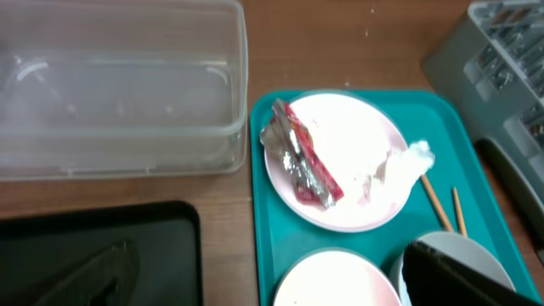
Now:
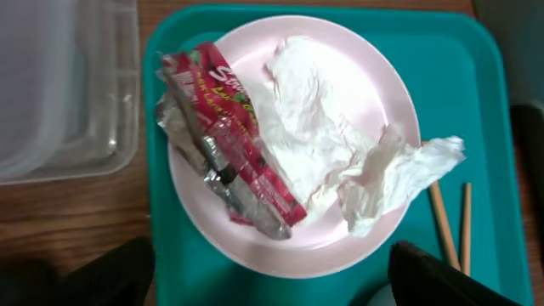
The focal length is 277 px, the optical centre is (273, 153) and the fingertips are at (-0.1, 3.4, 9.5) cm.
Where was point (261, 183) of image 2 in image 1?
[317, 168]
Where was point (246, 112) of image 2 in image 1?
[306, 134]
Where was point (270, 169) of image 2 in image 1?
[321, 163]
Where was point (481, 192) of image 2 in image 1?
[466, 194]
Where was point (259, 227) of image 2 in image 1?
[317, 194]
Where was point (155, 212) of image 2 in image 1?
[255, 194]
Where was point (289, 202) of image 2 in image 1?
[333, 183]
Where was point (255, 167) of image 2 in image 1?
[313, 159]
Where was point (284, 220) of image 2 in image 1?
[331, 194]
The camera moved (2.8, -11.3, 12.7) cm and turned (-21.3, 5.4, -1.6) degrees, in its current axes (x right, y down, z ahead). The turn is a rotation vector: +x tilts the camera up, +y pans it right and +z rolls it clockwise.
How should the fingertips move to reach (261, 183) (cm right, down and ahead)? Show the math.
Match in image 1: (317, 168)
Lens distortion: small
With the camera's turn undone = (317, 168) rotated by (21.3, -5.4, 1.6) degrees = (293, 63)
Disparity in y = 63 − 183 = -120 px
Pixels from centre = 63 − 153 = -90 px
Depth = (focal length × move down − pixels from centre × move ahead) / disparity = (277 × (-11.3) − (-90) × 12.7) / (-120) = (-3130.1 − (-1143)) / (-120) = -1987.1 / (-120) = 16.6 cm
Right of the camera = (x − centre x) × depth / focal length = (261 − 273) × 16.6 / 277 = -0.7 cm
Down from the camera = (y − centre y) × depth / focal length = (183 − 153) × 16.6 / 277 = 1.8 cm
Offset = (right, down, depth) − fingertips = (-0.7, 1.8, 16.6) − (-0.1, 3.4, 9.5) = (-0.6, -1.6, 7.1) cm
Would the fingertips close on that exact spot? no
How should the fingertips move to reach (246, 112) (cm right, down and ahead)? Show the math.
Match in image 1: (306, 134)
Lens distortion: small
With the camera's turn undone = (306, 134) rotated by (21.3, -5.4, 1.6) degrees = (284, 24)
Disparity in y = 24 − 112 = -88 px
Pixels from centre = 24 − 153 = -129 px
Depth = (focal length × move down − pixels from centre × move ahead) / disparity = (277 × (-11.3) − (-129) × 12.7) / (-88) = (-3130.1 − (-1638.3)) / (-88) = -1491.8 / (-88) = 17.0 cm
Right of the camera = (x − centre x) × depth / focal length = (246 − 273) × 17.0 / 277 = -1.7 cm
Down from the camera = (y − centre y) × depth / focal length = (112 − 153) × 17.0 / 277 = -2.5 cm
Offset = (right, down, depth) − fingertips = (-1.7, -2.5, 17.0) − (-0.1, 3.4, 9.5) = (-1.6, -5.9, 7.5) cm
Would the fingertips close on that exact spot? no
